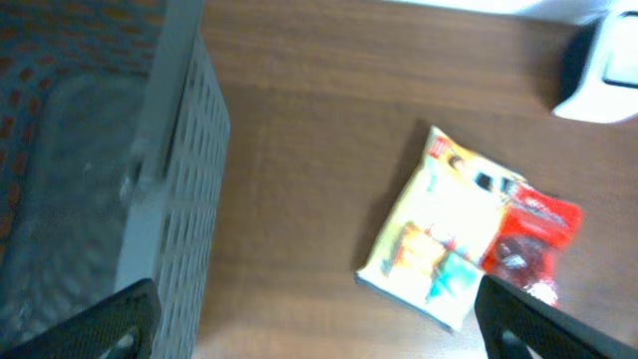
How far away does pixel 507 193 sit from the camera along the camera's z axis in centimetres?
40.3

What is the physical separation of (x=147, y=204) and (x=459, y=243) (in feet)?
1.179

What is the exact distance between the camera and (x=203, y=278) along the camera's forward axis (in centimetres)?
39.6

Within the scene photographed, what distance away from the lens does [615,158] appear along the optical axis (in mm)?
458

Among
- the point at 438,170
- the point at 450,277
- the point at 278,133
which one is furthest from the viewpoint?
the point at 278,133

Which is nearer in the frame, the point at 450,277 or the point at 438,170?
the point at 450,277

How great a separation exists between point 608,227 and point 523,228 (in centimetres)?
15.2

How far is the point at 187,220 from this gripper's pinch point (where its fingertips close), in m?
0.205

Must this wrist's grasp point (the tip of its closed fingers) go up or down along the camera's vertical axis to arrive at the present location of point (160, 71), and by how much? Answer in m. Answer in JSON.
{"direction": "up", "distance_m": 0.089}

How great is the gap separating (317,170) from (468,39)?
292mm

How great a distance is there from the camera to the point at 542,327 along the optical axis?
6.8 centimetres

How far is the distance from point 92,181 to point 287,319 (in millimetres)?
298

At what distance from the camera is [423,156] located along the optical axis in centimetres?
44.7

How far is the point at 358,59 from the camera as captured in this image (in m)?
0.458

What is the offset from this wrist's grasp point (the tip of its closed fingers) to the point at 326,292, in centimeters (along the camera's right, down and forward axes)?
(1.0, 11.3, 32.8)

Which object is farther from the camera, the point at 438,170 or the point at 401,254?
the point at 438,170

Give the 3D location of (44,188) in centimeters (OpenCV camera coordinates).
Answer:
(-33.4, 1.1, 38.8)

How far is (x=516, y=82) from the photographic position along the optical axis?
0.463 metres

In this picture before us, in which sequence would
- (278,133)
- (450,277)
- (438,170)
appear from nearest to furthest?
(450,277) → (438,170) → (278,133)

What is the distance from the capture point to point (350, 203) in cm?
43.6

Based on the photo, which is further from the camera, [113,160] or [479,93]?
[479,93]

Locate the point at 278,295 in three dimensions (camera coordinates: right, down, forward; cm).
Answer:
(-5.3, 15.0, 42.0)

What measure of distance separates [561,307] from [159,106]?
532 millimetres

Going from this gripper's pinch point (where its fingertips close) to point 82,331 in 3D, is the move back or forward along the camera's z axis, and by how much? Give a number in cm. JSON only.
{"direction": "back", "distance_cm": 3.0}

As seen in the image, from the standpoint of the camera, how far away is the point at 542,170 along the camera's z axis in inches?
17.78

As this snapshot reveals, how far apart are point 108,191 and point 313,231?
10.21 inches

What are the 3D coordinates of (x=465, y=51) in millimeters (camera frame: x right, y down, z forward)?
(211, -186, 465)
